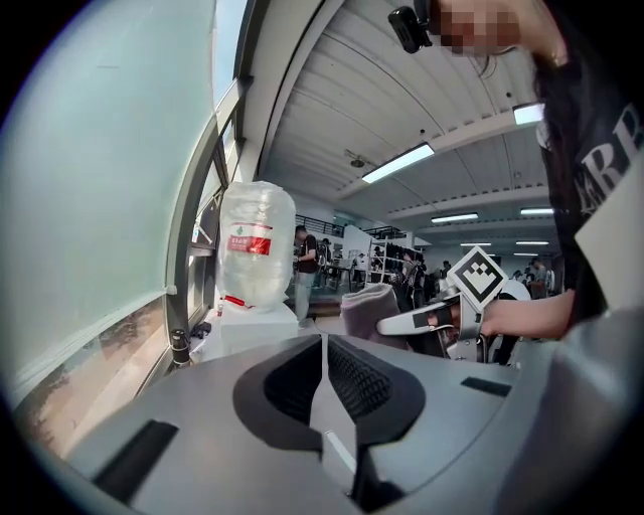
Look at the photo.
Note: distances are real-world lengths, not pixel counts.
Going straight from pixel [439, 158] to pixel [232, 146] covers 2.96 m.
Of pixel [269, 297] and pixel [232, 146], the one with the larger depth is pixel [232, 146].
The camera is separated from pixel [235, 175] by 1.62 m.
Pixel [213, 317] appears at a camera distance of 1.30 m.
Looking through the camera, pixel [425, 326] is about 0.17 m away.
The distance from the camera to pixel [257, 164] is 1.76 m.
Pixel [439, 158] appears at a camera distance of 1.76 m.
